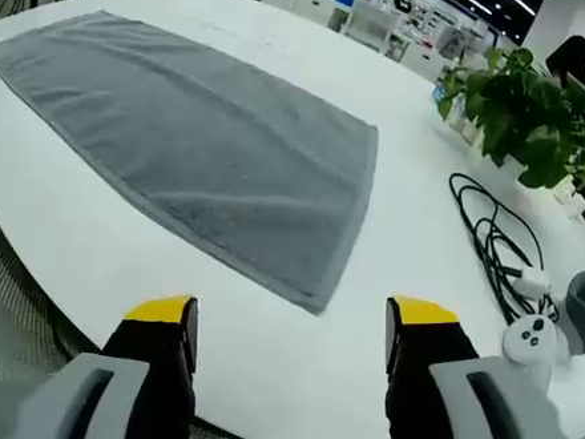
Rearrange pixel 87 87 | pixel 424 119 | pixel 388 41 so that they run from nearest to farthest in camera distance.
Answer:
pixel 87 87 → pixel 424 119 → pixel 388 41

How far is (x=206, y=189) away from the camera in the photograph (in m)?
0.238

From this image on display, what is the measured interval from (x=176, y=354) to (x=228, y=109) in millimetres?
310

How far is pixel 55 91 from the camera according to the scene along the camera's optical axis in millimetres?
230

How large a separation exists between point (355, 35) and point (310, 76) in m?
2.381

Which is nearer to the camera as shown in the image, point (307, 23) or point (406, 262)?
point (406, 262)

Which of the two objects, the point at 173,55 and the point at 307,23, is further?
the point at 307,23

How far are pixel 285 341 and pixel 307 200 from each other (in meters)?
0.140

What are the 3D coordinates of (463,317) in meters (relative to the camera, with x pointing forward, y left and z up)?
(0.245, -0.178, -0.110)

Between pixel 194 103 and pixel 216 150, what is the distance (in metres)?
0.092

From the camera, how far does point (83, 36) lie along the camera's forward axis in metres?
0.327

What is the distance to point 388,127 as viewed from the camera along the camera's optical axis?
46.1cm

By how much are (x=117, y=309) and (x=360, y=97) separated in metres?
0.525

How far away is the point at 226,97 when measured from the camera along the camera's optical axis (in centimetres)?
34.0

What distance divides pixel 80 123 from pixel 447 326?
339 millimetres

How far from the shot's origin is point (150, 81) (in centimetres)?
30.7

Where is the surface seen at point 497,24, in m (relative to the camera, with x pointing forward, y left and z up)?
(3.757, -4.614, 3.964)

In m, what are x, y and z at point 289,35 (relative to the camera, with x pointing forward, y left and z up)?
(0.658, 0.006, 0.506)

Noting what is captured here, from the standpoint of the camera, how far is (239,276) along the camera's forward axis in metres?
0.202

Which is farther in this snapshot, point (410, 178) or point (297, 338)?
point (410, 178)

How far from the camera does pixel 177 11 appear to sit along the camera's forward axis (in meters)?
0.546

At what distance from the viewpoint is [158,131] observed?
0.259 metres

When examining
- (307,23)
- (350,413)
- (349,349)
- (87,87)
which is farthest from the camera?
(307,23)
